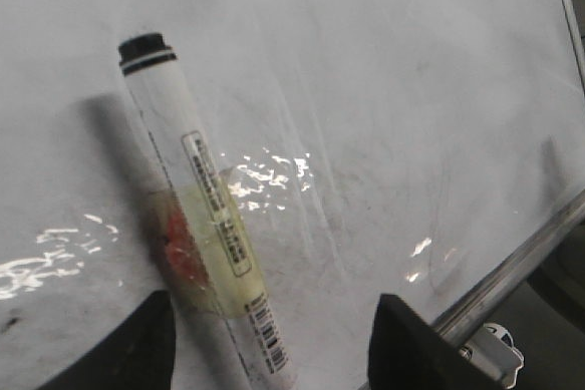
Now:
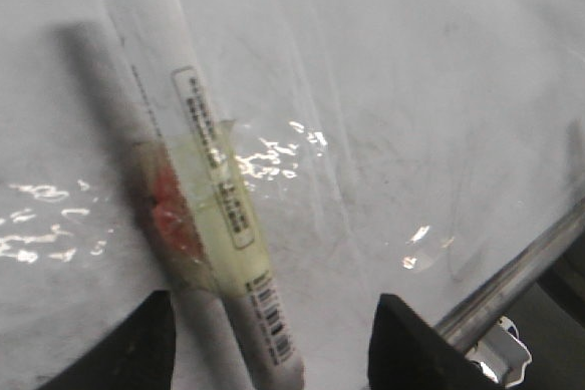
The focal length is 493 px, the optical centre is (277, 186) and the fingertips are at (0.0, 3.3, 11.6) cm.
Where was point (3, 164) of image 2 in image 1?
[43, 217]
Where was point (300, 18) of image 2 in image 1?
[286, 72]
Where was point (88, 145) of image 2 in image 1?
[111, 196]
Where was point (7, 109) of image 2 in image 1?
[46, 171]
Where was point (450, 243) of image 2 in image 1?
[430, 259]
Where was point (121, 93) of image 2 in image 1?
[138, 150]
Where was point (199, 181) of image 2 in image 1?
[204, 222]
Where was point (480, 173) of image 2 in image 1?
[456, 194]
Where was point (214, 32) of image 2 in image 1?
[212, 92]
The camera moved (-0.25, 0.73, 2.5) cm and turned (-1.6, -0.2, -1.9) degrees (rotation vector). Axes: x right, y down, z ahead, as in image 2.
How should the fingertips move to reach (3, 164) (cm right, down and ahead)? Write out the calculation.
Same point in image 1: (43, 217)
Lens distortion: small
Without the rotation = (43, 217) rotated by (1.6, 0.2, 1.9) degrees = (45, 195)
Disparity in x = 45 − 3 = 42 px
Pixels from centre = 45 − 277 = -232 px
Depth = (focal length × move right − pixels from centre × move ahead) ÷ disparity = (493 × (-0.25) − (-232) × 2.5) ÷ 42 = (-123.25 − (-580)) ÷ 42 = 456.75 ÷ 42 = 10.9 cm
Right of the camera = (x − centre x) × depth ÷ focal length = (3 − 277) × 10.9 ÷ 493 = -6.1 cm
Down from the camera = (y − centre y) × depth ÷ focal length = (164 − 186) × 10.9 ÷ 493 = -0.5 cm
Offset = (right, down, depth) − fingertips = (-6.1, -0.5, 10.9) − (0.0, 3.3, 11.6) = (-6.1, -3.8, -0.7) cm
Would closing now pinch that exact spot? no
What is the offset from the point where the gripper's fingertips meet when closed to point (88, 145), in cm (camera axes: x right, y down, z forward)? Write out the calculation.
Same point in image 1: (111, 196)
Lens distortion: small
Without the rotation = (111, 196) rotated by (1.6, 0.2, 1.9) degrees = (113, 177)
Disparity in y = 177 − 145 = 32 px
Pixels from centre = 177 − 186 = -9 px
Depth = (focal length × move down − pixels from centre × move ahead) ÷ disparity = (493 × 0.73 − (-9) × 2.5) ÷ 32 = (359.89 − (-22.5)) ÷ 32 = 382.39 ÷ 32 = 11.9 cm
Right of the camera = (x − centre x) × depth ÷ focal length = (88 − 277) × 11.9 ÷ 493 = -4.6 cm
Down from the camera = (y − centre y) × depth ÷ focal length = (145 − 186) × 11.9 ÷ 493 = -1.0 cm
Offset = (right, down, depth) − fingertips = (-4.6, -1.0, 11.9) − (0.0, 3.3, 11.6) = (-4.6, -4.3, 0.3) cm
Would closing now pinch that exact spot? no
